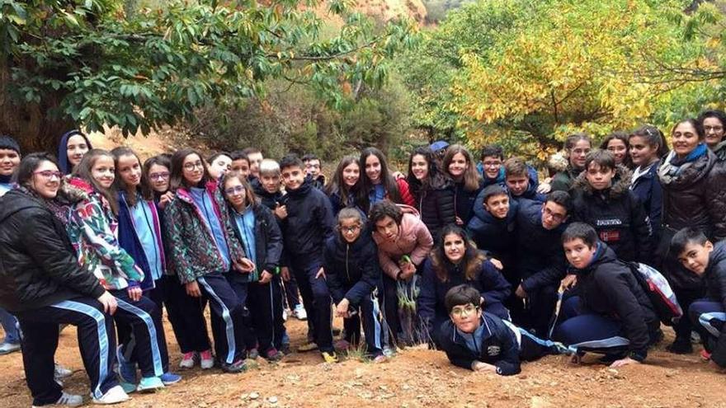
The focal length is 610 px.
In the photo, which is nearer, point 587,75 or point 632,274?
point 632,274

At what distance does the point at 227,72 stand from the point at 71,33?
1.56 meters

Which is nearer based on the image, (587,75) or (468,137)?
(587,75)

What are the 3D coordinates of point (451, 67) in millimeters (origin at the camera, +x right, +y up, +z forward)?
(3529, 5449, 24406)

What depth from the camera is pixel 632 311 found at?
4.19m

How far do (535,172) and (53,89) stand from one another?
15.4ft

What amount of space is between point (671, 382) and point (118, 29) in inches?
223

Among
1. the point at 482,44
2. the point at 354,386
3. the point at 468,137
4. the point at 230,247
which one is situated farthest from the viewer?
the point at 482,44

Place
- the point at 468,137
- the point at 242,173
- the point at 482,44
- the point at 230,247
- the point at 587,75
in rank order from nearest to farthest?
the point at 230,247
the point at 242,173
the point at 587,75
the point at 468,137
the point at 482,44

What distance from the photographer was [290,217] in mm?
5418

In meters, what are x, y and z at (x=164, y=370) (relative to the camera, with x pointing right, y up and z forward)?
(-1.46, -1.22, 4.51)

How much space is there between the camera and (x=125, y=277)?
4.21 meters

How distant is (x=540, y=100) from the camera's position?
13352 mm

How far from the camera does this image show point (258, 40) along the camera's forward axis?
20.2ft

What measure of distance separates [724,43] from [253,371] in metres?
6.93

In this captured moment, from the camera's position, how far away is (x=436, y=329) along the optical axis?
16.1 ft

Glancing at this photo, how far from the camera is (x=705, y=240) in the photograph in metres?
4.32

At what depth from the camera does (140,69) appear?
621cm

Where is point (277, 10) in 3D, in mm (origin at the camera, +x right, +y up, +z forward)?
(-852, 1933, 6117)

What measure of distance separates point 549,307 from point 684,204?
4.39 ft

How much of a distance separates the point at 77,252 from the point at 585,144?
167 inches

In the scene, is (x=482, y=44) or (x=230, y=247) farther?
(x=482, y=44)

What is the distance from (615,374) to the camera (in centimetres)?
402
